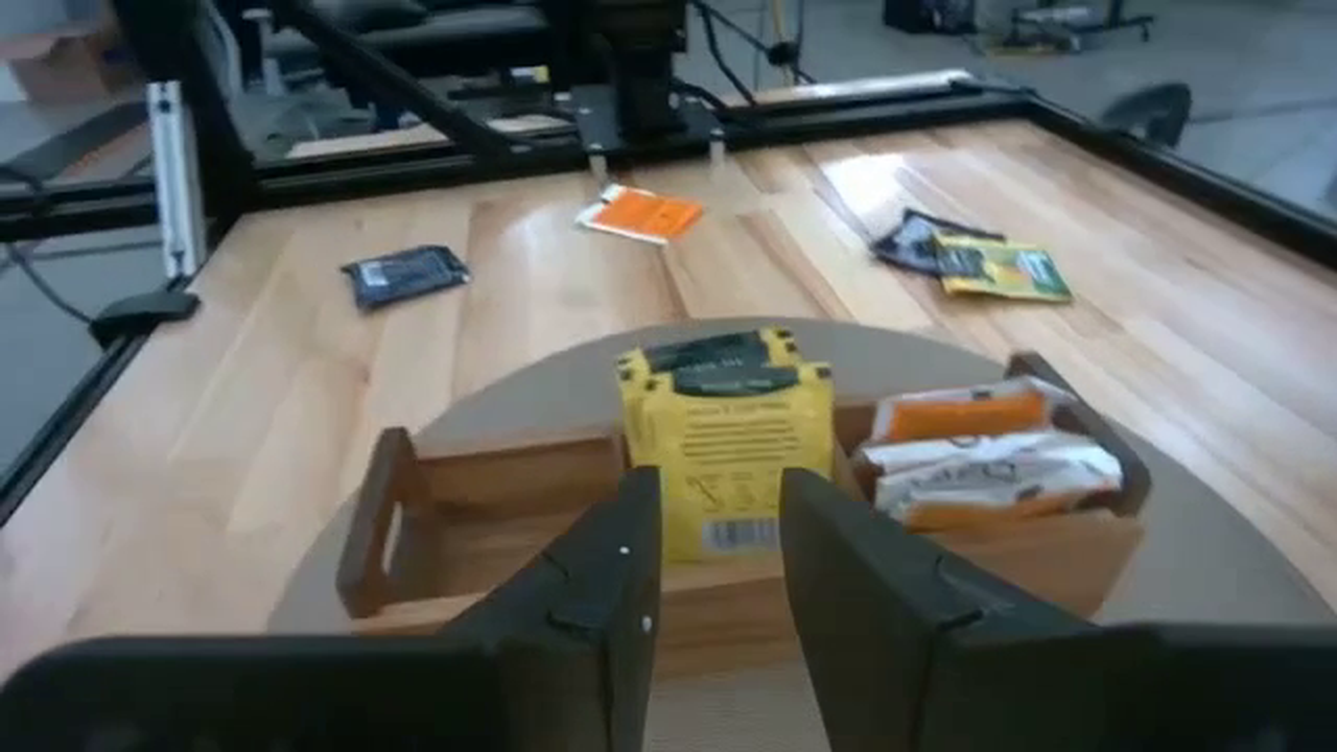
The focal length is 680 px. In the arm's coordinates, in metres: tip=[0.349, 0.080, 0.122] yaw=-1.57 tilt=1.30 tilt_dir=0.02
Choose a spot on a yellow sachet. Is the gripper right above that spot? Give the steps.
Yellow sachet: at (736, 420)
Spot straight below the gripper: below the image
Gap right in the image: about 0.009 m
Gap up in the image: about 0.103 m
Image right, in the arm's axes = (cos(yaw), sin(yaw)) = (cos(-1.57), sin(-1.57)) = (0.001, -1.000)
Image up, in the arm's axes = (-sin(yaw), cos(yaw)) = (1.000, 0.001)
Move = gap right * image right + gap up * image up = 0.009 * (0.001, -1.000) + 0.103 * (1.000, 0.001) = (0.103, -0.009) m
Goal = tip + move = (0.349, 0.080) + (0.103, -0.009) = (0.452, 0.071) m
Length of the move = sqrt(0.103^2 + (-0.009)^2) = 0.103 m
Lined up (within 0.02 m)? 0.103 >= 0.02, so no
